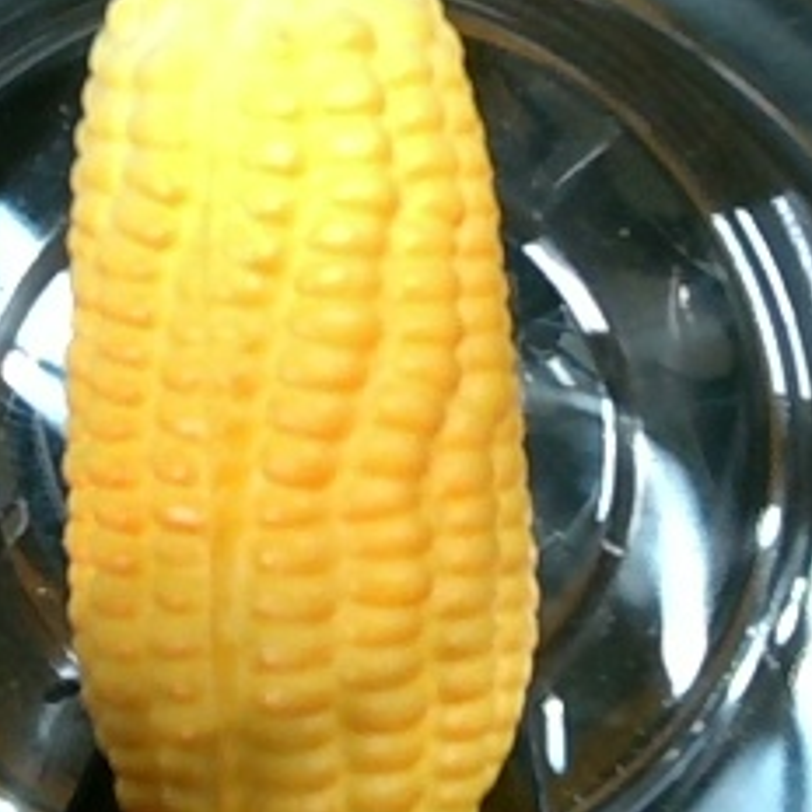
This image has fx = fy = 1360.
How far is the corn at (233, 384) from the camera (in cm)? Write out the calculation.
Real size ≈ 4.2 cm
Edges: (68, 384), (512, 384)
Apparent size = 512 − 68 = 444 px
Depth = focal length × real size / apparent size = 1360 × 4.2 / 444 = 12.9 cm
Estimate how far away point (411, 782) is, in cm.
12.6
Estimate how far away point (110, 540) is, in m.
0.126
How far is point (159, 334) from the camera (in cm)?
12.4
